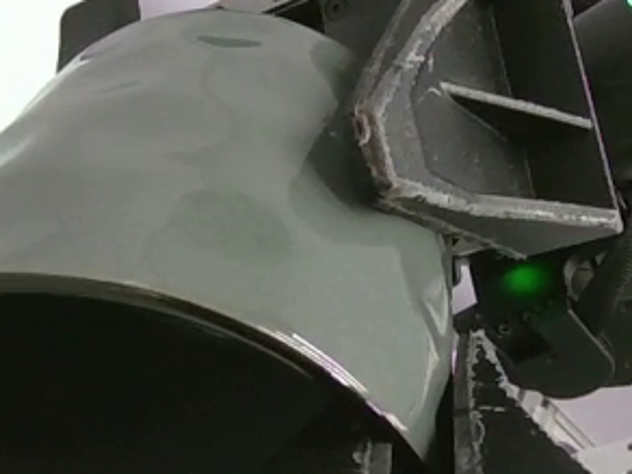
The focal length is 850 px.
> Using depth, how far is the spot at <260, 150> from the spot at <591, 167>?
Approximately 8.6 cm
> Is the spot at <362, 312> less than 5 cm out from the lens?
No
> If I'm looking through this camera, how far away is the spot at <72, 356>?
Approximately 16.1 cm
